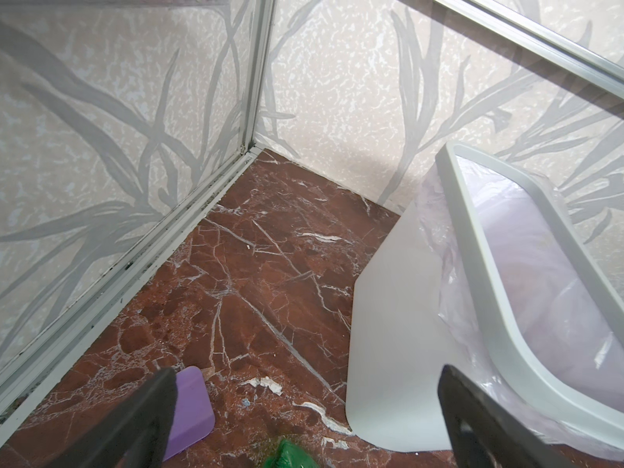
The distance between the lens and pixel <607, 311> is 9 inches.
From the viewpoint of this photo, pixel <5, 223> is 10 inches away.
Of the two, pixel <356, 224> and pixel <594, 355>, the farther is pixel <356, 224>.
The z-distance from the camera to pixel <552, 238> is 11 inches.
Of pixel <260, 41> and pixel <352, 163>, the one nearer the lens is pixel <260, 41>.
